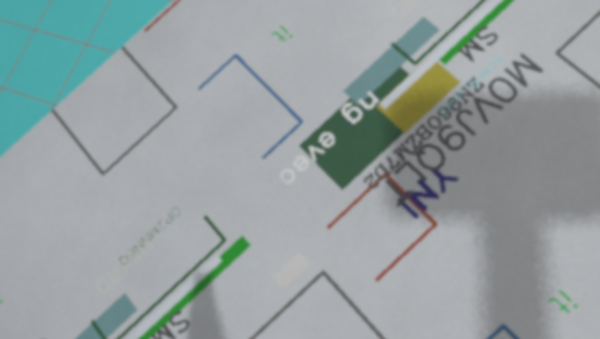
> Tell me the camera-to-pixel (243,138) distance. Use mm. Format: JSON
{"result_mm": 249}
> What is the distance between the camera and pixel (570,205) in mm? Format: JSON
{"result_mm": 209}
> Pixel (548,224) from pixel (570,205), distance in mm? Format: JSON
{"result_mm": 7}
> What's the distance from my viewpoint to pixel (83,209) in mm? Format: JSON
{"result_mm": 258}
